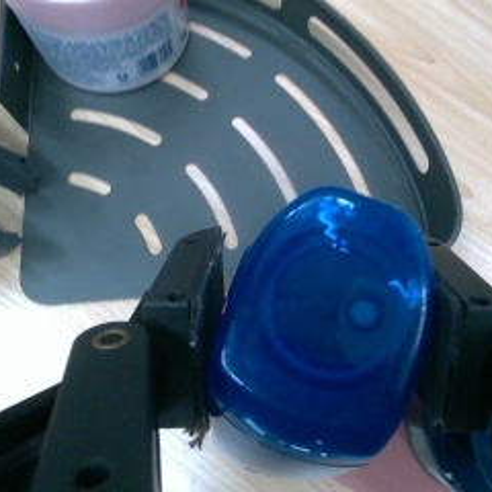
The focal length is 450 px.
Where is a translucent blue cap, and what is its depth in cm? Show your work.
Position in the image: (318, 349)
Edges: (287, 453), (363, 198)
Size in the image = √((363 − 287)² + (453 − 198)²) = 266 px
True size ≈ 4.9 cm
Depth = focal length × true size ÷ size in the image = 450 × 4.9 ÷ 266 = 8.3 cm
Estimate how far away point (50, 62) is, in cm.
25.1
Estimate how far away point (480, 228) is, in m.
0.252
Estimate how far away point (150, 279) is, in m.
0.235
